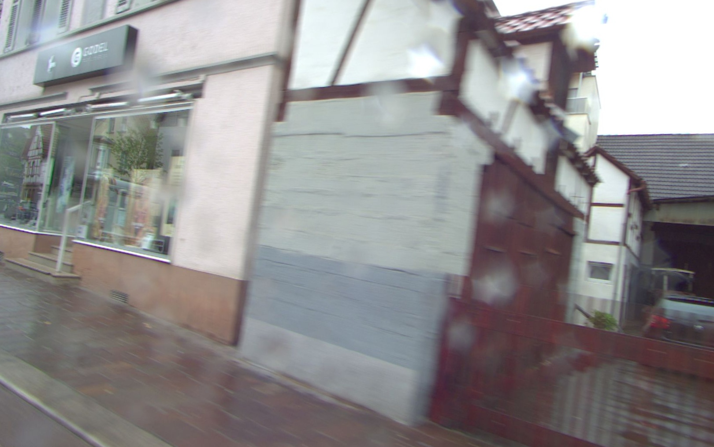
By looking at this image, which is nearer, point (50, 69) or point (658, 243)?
point (50, 69)

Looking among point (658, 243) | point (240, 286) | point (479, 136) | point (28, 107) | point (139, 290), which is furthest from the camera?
point (658, 243)

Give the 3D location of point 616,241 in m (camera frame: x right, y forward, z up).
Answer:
(8.36, 13.62, -0.54)

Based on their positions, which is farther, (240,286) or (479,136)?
(240,286)

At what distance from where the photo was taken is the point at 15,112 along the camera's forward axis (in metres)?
10.2

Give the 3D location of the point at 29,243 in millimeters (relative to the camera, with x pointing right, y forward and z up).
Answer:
(-6437, 8853, -384)

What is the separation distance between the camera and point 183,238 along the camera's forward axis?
240 inches

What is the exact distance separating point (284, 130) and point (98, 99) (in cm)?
493

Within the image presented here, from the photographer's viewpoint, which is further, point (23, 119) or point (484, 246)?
point (23, 119)

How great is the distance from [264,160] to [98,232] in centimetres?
488

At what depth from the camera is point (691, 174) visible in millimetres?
21347

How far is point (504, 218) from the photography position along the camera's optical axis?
564cm

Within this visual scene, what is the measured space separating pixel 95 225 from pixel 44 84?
3222 mm

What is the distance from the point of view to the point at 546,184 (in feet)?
20.9

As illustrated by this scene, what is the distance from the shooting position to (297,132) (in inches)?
189

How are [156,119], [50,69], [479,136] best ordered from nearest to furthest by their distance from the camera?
[479,136], [156,119], [50,69]

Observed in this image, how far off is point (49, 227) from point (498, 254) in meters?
10.4

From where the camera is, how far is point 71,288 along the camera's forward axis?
731 centimetres

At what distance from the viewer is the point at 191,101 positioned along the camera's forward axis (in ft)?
21.3

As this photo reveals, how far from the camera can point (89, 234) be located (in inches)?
311

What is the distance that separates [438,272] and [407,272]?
272 millimetres

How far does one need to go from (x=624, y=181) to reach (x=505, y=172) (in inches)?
437

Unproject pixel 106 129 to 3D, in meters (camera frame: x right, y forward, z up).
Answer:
(-4.51, 8.11, 1.62)
